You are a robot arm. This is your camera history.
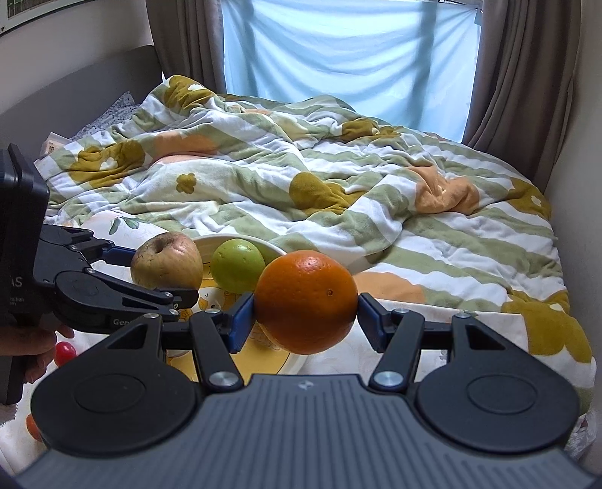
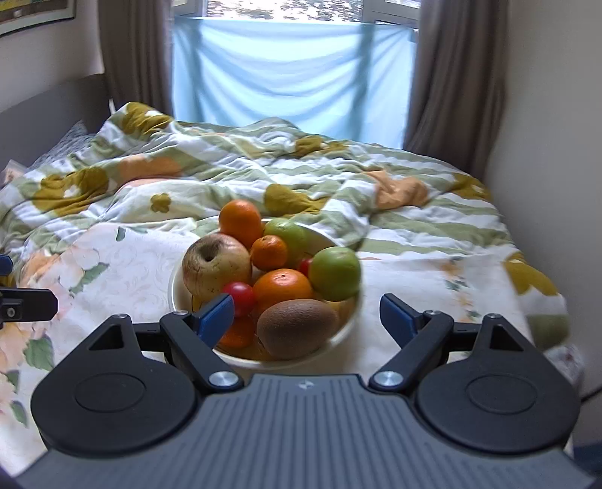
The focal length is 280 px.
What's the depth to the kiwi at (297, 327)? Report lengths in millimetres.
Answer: The depth of the kiwi at (297, 327) is 194 mm.
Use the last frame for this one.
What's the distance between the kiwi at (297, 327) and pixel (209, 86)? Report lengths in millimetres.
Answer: Going straight from the kiwi at (297, 327) to pixel (209, 86) covers 1538 mm.
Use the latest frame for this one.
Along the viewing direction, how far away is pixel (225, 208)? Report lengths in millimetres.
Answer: From the lens, pixel (225, 208) is about 295 mm away.
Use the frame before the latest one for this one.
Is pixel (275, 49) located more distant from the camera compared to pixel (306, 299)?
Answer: yes
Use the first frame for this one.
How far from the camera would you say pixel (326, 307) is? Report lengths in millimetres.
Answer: The picture puts pixel (326, 307) at a depth of 120 mm.
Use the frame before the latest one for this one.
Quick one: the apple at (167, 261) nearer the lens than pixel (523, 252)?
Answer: yes
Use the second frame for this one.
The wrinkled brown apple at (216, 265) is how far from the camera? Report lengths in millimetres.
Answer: The wrinkled brown apple at (216, 265) sits 240 mm from the camera.
